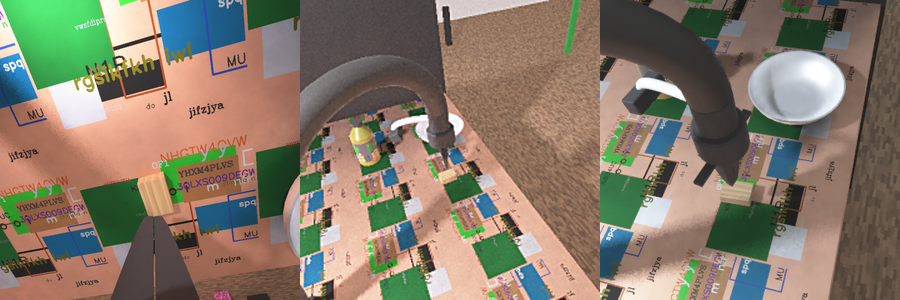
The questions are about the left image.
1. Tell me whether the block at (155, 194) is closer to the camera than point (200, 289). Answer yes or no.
yes
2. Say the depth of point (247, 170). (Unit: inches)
7.5
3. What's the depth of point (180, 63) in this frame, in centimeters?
16.0
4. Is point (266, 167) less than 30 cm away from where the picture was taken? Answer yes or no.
yes
